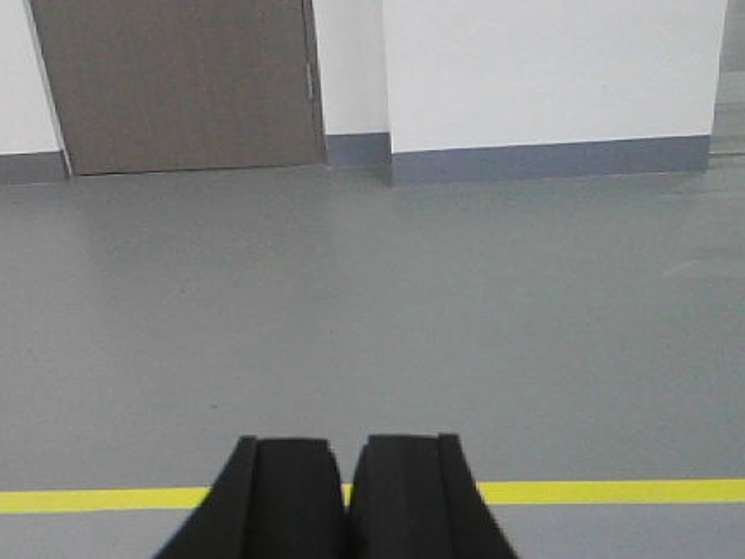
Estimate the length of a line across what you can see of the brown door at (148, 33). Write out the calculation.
Actual size ≈ 87.6 cm
Endpoints: (39, 39), (313, 26)
Apparent size = √((313 - 39)² + (39 - 26)²) = 274 px
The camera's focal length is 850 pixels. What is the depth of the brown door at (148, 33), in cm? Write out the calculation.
Distance from the camera = focal length · actual size / apparent size = 850 · 87.6 / 274 = 271.8 cm
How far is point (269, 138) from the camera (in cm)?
279.5
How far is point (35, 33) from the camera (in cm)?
270.5
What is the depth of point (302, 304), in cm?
197.2
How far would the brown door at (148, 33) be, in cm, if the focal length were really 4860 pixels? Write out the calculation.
Distance from the camera = focal length · actual size / apparent size = 4860 · 87.6 / 274 = 1553.8 cm
